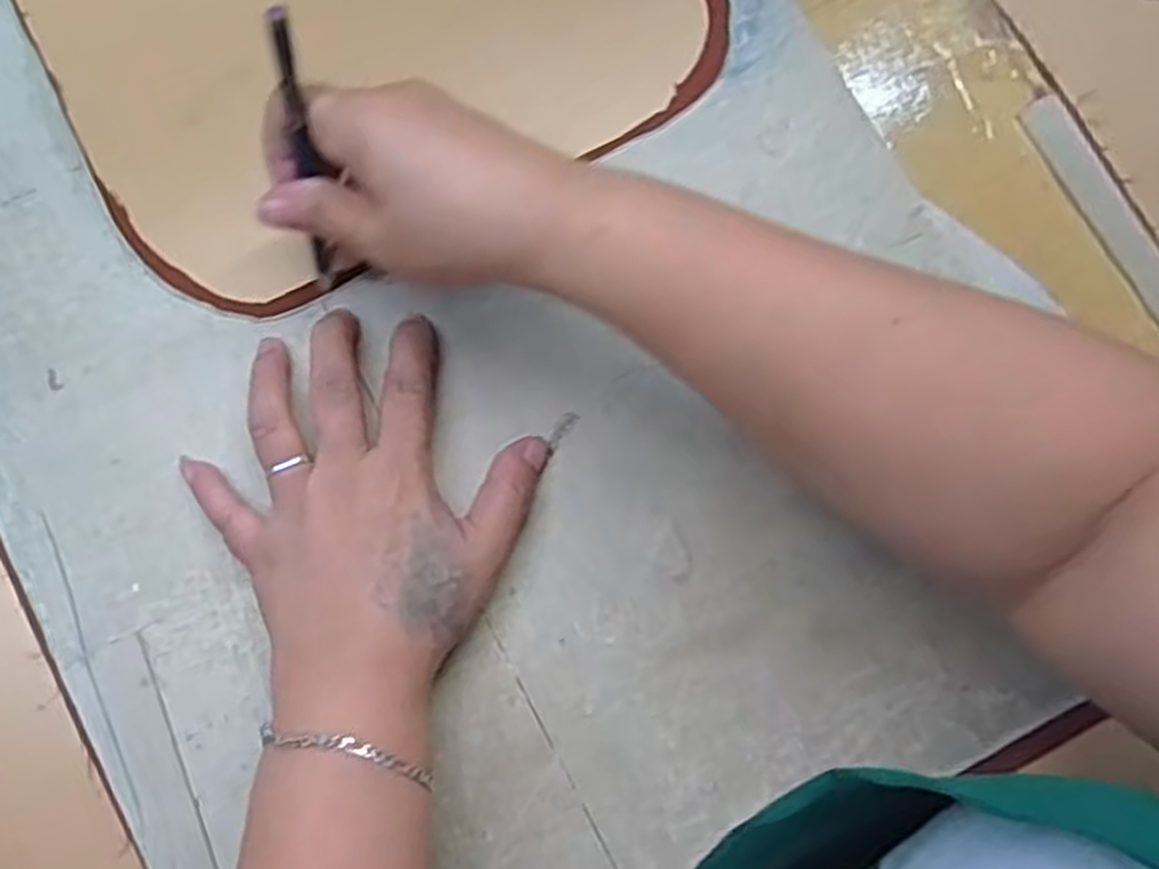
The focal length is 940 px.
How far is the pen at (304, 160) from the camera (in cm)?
32.3
